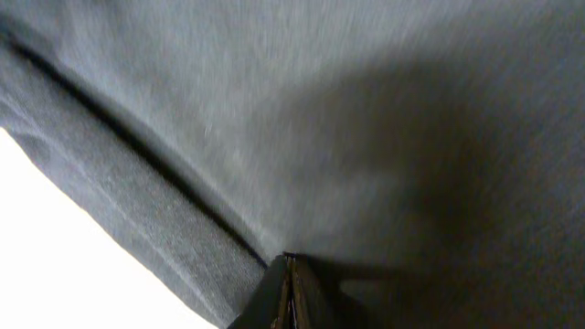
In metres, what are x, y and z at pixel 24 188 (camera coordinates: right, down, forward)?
(-0.144, 0.014, 0.159)

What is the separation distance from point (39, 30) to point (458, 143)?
160mm

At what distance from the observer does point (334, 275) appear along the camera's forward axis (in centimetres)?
8.8

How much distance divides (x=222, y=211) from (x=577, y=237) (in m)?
0.092

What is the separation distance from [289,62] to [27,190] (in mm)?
167

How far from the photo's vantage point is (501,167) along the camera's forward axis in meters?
0.064

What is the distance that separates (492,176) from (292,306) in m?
0.055

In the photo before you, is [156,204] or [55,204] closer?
[156,204]

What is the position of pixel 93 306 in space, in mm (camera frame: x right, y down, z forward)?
(-99, 72, 148)

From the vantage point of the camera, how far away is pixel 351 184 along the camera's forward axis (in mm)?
79

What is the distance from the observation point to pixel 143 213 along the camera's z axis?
110 millimetres

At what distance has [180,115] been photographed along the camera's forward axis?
0.098m

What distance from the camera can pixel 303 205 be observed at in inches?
3.39

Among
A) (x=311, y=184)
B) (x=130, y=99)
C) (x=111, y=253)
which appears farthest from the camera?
(x=111, y=253)

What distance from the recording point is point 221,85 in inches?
3.49

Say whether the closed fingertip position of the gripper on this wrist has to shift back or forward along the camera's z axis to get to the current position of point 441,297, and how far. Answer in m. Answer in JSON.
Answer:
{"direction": "back", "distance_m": 0.018}

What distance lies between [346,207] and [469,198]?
1.15 inches

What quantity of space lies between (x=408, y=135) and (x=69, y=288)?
181 mm

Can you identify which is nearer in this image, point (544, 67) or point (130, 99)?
point (544, 67)

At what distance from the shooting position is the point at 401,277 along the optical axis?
79 millimetres

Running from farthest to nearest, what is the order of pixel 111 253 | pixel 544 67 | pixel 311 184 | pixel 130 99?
pixel 111 253, pixel 130 99, pixel 311 184, pixel 544 67

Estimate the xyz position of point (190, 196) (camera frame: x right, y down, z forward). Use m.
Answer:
(-0.036, 0.012, 0.108)

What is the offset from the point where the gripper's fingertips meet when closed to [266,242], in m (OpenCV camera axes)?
(-0.007, -0.009, 0.002)

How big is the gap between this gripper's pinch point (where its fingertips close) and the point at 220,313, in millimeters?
32

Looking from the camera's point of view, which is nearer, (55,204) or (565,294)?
(565,294)

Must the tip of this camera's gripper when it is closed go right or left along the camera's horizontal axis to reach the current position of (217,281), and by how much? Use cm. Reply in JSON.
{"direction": "left", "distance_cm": 2.5}

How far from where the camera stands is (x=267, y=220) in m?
0.093
